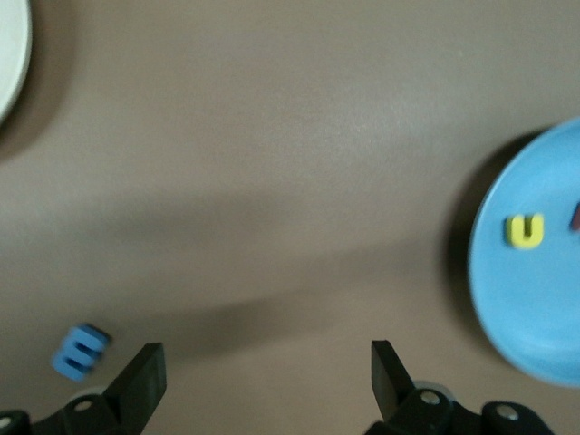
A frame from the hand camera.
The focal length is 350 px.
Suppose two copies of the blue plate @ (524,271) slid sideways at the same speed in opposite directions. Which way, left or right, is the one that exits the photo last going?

left

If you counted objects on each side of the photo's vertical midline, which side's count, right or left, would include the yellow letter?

right

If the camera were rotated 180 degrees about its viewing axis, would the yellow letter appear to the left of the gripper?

yes

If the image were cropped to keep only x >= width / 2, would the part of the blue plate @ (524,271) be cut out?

no

